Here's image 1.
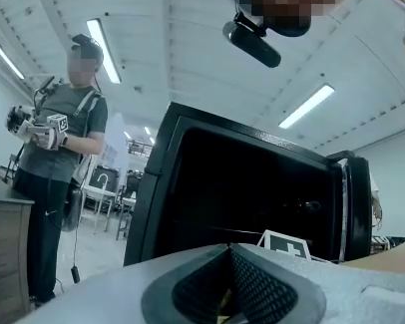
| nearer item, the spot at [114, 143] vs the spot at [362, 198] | spot at [362, 198] |
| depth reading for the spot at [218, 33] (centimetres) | 154 |
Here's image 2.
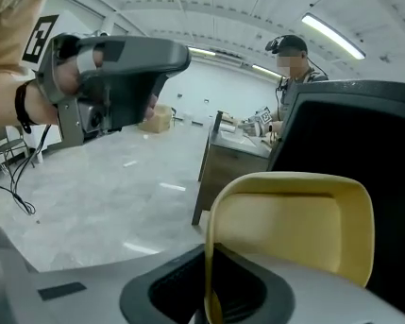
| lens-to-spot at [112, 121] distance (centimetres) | 16 |
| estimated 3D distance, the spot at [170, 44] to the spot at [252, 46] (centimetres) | 462 |
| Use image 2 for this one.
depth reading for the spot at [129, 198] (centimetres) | 134 |
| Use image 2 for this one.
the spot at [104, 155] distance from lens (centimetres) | 201 |
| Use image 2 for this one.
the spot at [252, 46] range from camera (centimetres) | 321 |
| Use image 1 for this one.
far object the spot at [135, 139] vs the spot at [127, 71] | spot at [135, 139] |
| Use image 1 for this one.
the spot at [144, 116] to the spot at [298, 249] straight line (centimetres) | 433 |
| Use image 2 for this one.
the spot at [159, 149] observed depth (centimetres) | 265 |
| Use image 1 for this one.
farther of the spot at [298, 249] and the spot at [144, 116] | spot at [144, 116] |
